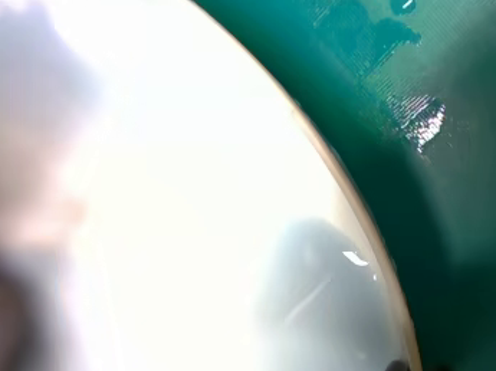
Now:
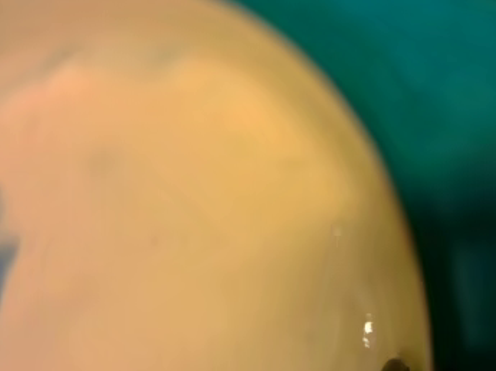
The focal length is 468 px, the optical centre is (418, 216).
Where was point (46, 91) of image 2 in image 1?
out of view
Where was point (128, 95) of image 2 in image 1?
out of view
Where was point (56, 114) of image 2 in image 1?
out of view
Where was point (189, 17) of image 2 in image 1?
out of view
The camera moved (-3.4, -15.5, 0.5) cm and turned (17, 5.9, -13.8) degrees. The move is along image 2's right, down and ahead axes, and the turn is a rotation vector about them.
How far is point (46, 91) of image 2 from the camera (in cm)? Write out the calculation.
In image 1: out of view, so can't triangulate
Depth by eye ≈ 12.4 cm
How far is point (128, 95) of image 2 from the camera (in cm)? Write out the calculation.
In image 1: out of view, so can't triangulate
Depth by eye ≈ 11.9 cm
